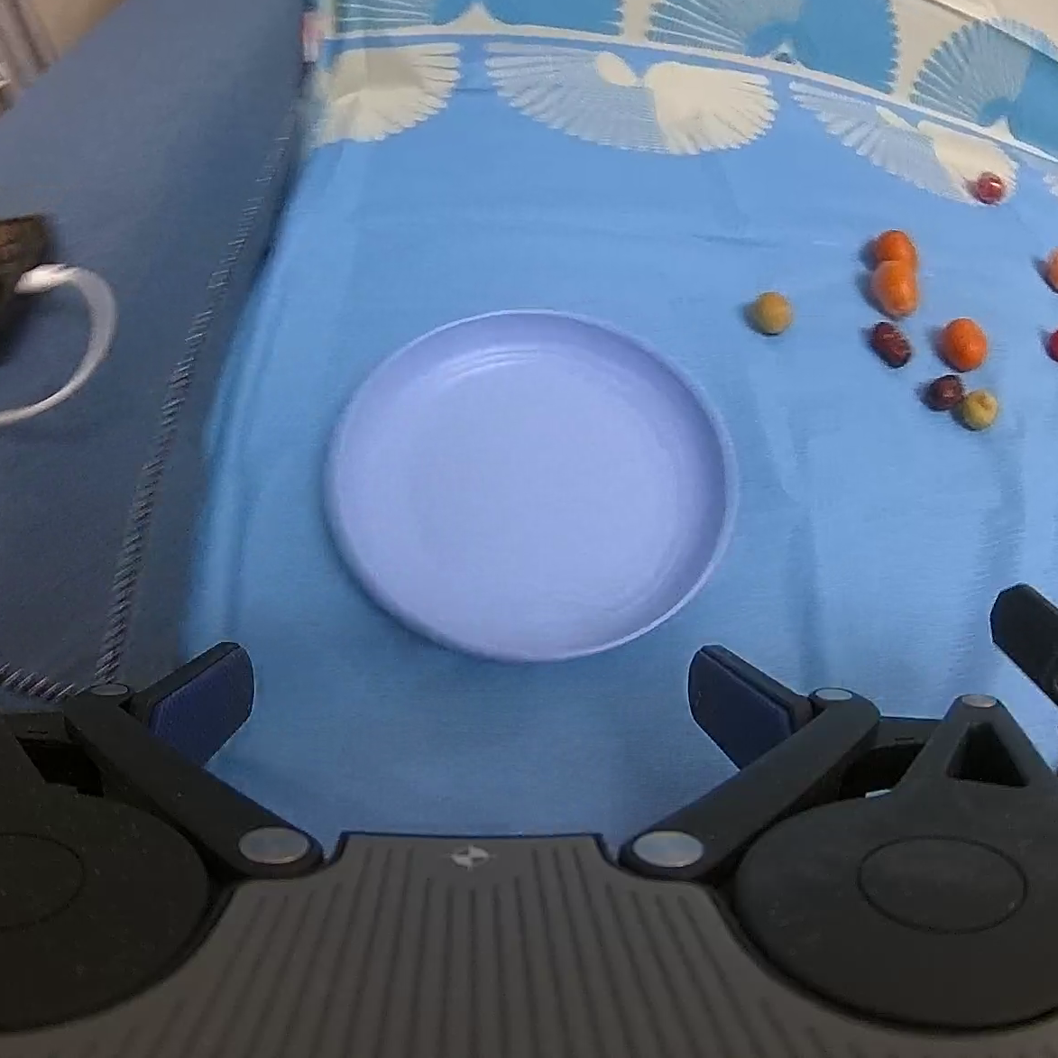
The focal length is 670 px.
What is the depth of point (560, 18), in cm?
51.3
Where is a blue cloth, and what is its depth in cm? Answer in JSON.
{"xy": [810, 536], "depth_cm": 33.4}
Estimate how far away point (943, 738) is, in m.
0.073
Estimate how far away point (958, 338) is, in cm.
37.5
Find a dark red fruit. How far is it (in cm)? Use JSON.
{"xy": [890, 343], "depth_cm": 38.4}
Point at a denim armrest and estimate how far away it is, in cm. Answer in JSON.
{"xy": [43, 473], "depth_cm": 23.5}
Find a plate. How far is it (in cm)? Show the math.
Pixel: (531, 484)
Edges: (324, 487), (731, 487)
Size in pixels = 731 - 324 = 407 px
Real size: about 20.3 cm
Depth = focal length * real size / size in pixels = 670 * 20.3 / 407 = 33.4 cm
